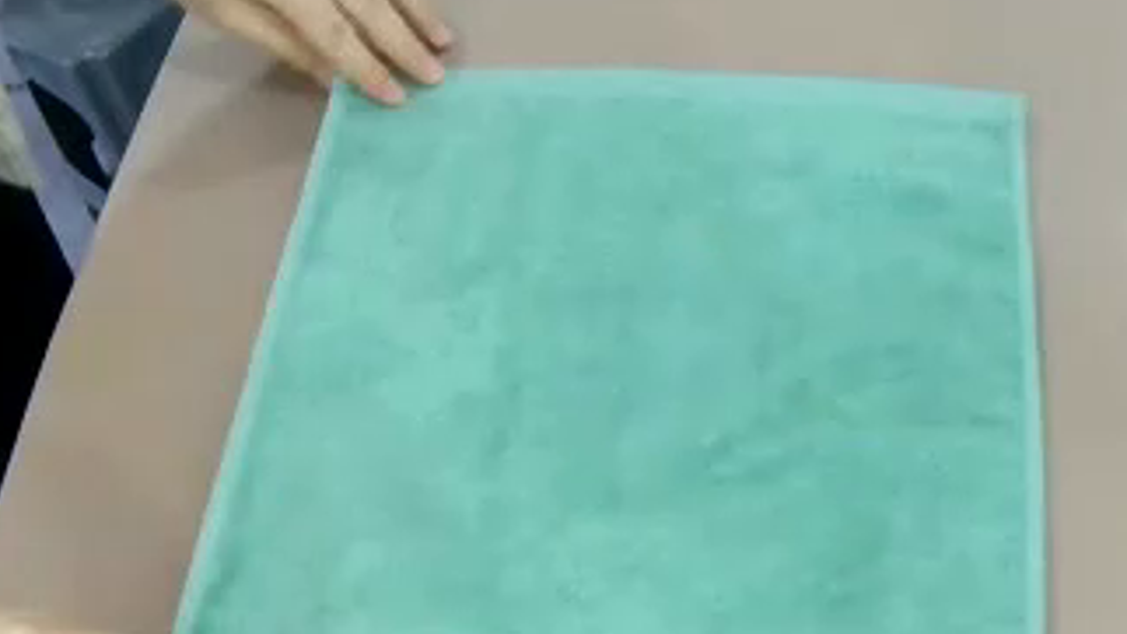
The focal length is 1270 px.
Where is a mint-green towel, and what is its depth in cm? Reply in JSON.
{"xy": [638, 432], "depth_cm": 50.6}
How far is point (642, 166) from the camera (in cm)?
56.8
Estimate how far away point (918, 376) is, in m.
0.509
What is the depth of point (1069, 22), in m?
0.589
